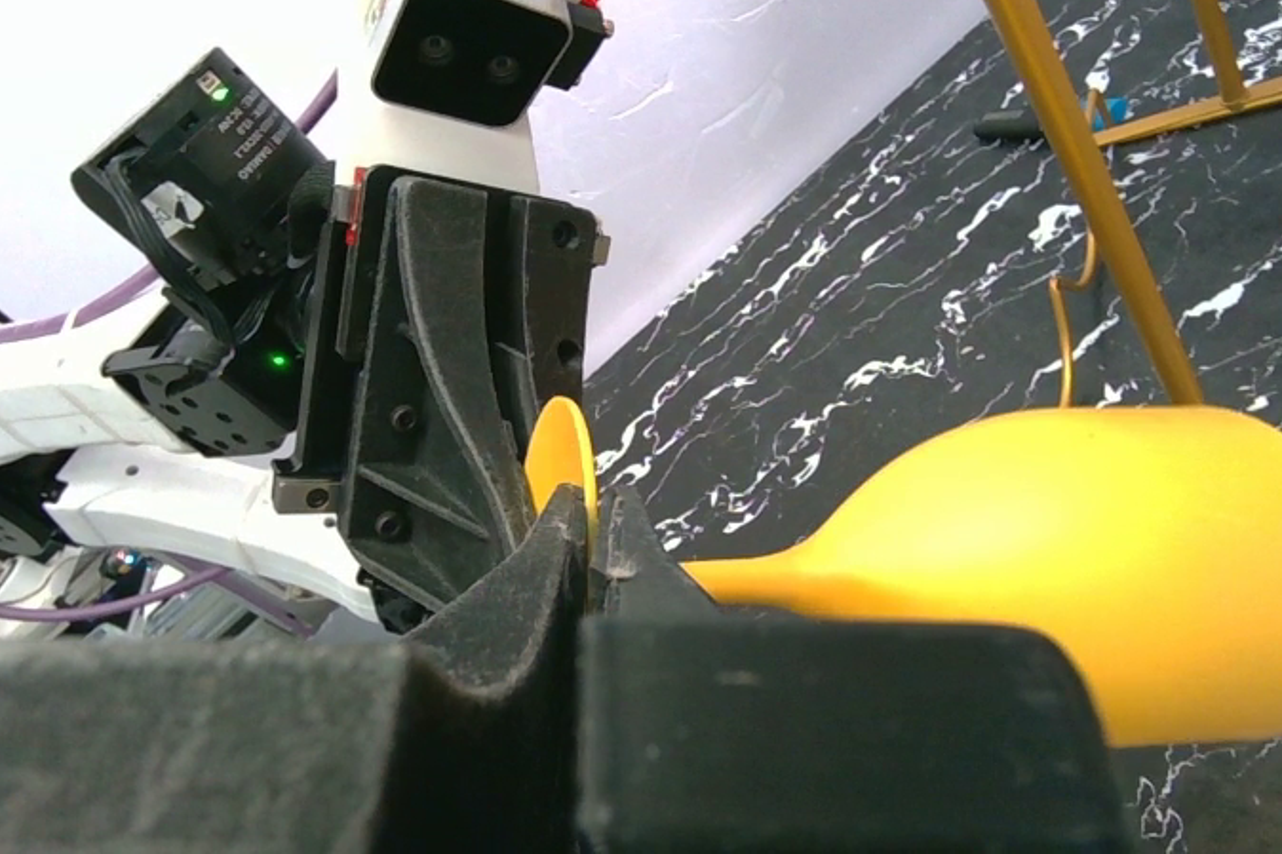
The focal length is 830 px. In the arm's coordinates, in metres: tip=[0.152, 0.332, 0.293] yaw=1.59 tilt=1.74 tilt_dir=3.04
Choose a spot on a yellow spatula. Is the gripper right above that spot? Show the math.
Yellow spatula: at (1126, 550)
Where the gripper would land: below the picture
Offset right in the picture ≈ 0.073 m
Offset up in the picture ≈ -0.002 m
Picture right, in the arm's axes = (cos(yaw), sin(yaw)) = (cos(1.59), sin(1.59)) = (-0.019, 1.000)
Picture up, in the arm's axes = (-sin(yaw), cos(yaw)) = (-1.000, -0.019)
Move = offset right × picture right + offset up × picture up = 0.073 × (-0.019, 1.000) + (-0.002) × (-1.000, -0.019) = (0.001, 0.073) m
Target = tip + move = (0.152, 0.332) + (0.001, 0.073) = (0.153, 0.405) m
Distance to move = √(0.001² + 0.073²) = 0.073 m
Lined up (within 0.02 m)? 0.073 ≥ 0.02, so no
